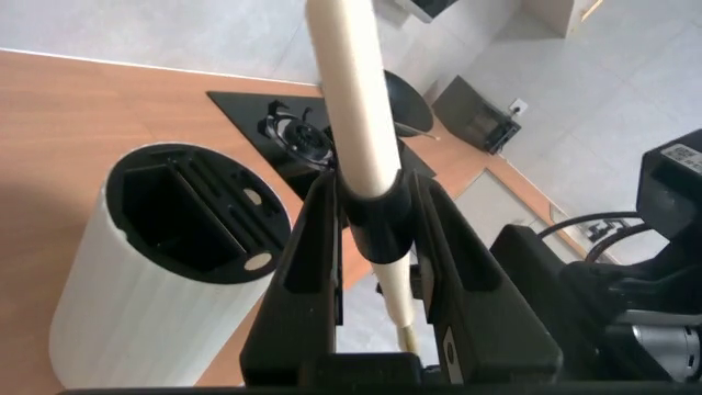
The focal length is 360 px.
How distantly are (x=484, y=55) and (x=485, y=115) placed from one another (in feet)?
1.62

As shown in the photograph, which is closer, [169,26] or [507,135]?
[169,26]

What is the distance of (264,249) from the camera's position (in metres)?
0.28

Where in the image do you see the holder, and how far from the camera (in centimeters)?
[154,273], 22.6 centimeters

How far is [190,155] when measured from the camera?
29.8 centimetres

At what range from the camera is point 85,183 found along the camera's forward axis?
1.480ft

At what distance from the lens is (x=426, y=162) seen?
1285 millimetres

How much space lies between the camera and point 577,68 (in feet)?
6.16

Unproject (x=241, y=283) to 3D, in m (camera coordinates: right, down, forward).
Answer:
(-0.074, 0.056, 0.245)

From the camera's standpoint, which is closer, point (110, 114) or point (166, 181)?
point (166, 181)

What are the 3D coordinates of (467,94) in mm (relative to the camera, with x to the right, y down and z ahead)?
(596, -541, 1807)

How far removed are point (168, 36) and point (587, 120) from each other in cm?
202.6

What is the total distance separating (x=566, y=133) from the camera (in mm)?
1964

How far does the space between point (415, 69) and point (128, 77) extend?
122.4 centimetres

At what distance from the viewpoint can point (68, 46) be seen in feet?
1.95

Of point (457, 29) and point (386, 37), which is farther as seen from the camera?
point (457, 29)

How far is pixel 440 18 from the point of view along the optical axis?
1.39 meters

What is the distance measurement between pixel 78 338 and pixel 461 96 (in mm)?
1856

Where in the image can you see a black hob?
(296, 121)
